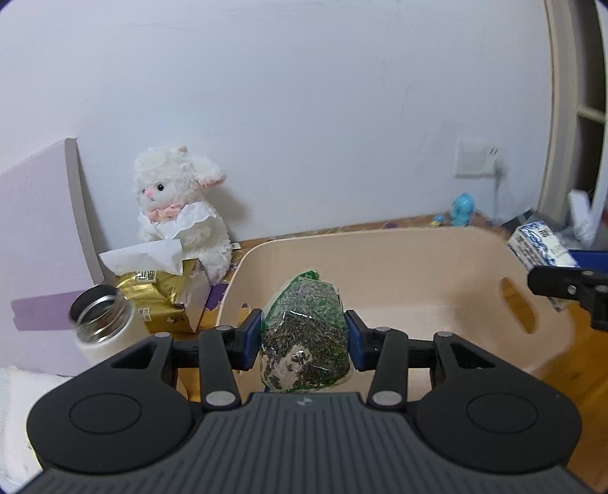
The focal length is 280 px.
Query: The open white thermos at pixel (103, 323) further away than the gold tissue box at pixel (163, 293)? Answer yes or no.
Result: no
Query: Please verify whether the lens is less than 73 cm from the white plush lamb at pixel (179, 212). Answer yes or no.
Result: yes
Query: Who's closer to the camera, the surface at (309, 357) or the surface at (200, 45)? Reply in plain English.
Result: The surface at (309, 357) is the nearer one.
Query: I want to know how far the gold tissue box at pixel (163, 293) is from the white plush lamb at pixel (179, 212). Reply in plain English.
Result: 12.2 cm or so.
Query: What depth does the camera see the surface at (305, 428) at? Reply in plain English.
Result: 5.0 cm, roughly.
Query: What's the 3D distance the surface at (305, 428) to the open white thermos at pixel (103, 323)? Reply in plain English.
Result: Approximately 18.9 cm.
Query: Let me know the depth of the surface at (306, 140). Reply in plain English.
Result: About 47.3 cm.
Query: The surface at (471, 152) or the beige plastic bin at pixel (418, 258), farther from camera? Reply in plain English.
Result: Looks like the surface at (471, 152).
